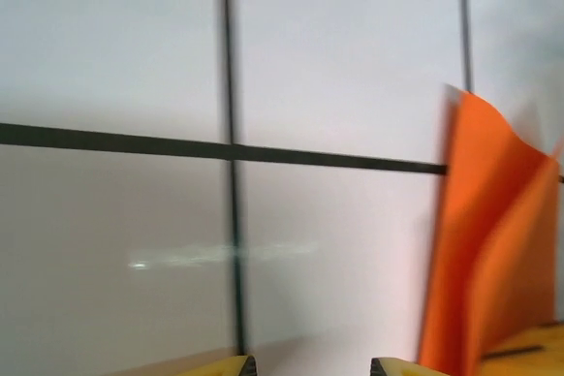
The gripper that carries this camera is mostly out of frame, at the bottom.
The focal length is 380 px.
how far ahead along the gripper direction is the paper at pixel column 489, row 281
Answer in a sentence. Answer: The forward distance from the fingertips along the gripper's axis to the paper at pixel column 489, row 281 is 59 mm.
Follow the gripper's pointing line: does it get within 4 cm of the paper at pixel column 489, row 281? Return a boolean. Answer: false
